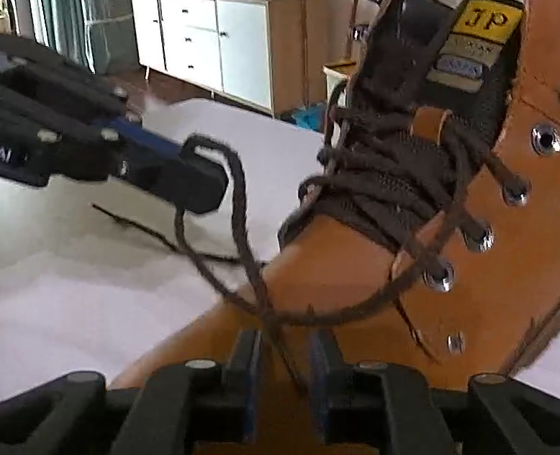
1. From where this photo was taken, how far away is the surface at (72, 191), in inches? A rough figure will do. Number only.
16
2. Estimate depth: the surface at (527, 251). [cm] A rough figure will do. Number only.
18
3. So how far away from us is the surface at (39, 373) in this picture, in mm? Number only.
234
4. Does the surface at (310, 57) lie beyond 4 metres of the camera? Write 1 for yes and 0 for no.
0
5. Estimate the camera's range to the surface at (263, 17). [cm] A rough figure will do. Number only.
196
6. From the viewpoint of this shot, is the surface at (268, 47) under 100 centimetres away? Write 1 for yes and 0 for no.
0
